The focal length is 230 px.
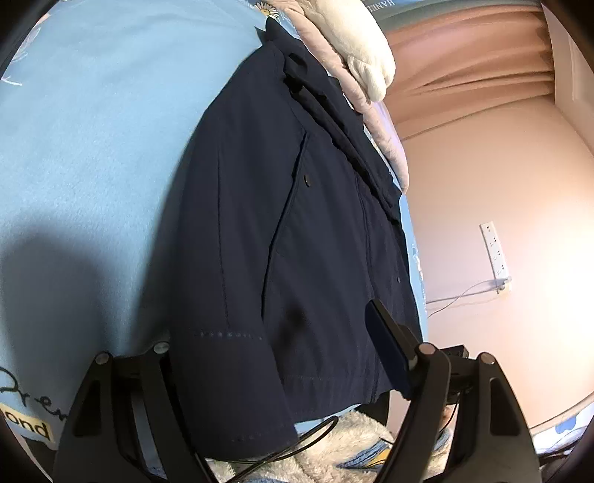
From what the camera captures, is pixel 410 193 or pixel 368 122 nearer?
pixel 368 122

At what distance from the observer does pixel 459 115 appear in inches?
46.38

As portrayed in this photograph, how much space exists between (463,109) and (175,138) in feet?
6.108

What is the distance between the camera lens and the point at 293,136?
0.229m

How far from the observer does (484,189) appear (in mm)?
1034

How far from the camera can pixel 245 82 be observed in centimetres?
18.5

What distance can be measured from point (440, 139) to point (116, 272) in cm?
184.1

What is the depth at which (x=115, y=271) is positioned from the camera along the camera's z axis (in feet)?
0.251

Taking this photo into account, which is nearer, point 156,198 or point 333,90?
point 156,198

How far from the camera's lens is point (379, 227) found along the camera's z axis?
1.291 ft

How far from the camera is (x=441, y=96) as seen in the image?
1.089 m

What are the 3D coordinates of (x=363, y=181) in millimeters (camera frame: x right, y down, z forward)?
(125, -118, 410)

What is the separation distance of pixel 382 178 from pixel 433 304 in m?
0.900

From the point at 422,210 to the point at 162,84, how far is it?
1.486 m

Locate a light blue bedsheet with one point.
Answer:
(104,149)

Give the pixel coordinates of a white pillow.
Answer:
(356, 41)

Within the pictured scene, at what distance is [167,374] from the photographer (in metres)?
0.062

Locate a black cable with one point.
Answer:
[299,445]

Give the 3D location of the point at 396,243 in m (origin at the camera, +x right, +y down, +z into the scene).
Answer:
(0.221, -0.002, 0.478)

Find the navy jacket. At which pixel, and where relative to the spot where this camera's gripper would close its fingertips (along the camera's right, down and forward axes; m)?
(282, 223), offset (-0.010, -0.050, 0.042)

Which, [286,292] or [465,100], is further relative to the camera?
[465,100]
